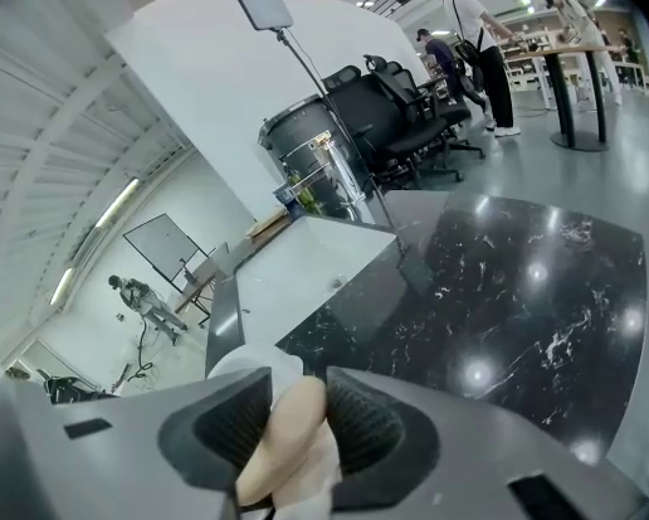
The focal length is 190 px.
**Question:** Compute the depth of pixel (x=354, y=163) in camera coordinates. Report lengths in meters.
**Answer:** ~1.54 m

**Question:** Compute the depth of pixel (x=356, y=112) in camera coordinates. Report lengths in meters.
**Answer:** ~1.33 m

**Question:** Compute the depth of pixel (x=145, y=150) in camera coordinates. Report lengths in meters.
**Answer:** ~2.41 m

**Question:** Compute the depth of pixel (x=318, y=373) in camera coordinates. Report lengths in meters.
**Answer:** ~0.18 m

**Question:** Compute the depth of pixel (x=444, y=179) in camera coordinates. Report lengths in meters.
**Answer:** ~1.43 m

